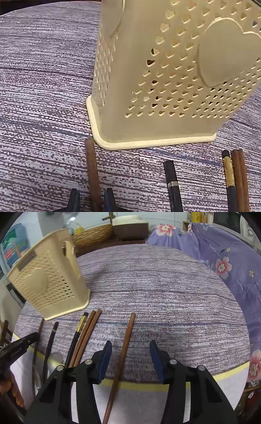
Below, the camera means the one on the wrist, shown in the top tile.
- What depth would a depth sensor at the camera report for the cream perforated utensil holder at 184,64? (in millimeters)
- 107 mm
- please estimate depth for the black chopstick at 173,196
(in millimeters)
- 132 mm
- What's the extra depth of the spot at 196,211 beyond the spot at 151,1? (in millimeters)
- 58 mm
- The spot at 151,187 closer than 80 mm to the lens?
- no
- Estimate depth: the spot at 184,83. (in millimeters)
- 120 mm
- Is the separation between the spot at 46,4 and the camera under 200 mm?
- no
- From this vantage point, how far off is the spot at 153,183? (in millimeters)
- 141 mm
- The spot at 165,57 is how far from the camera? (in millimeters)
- 100 mm
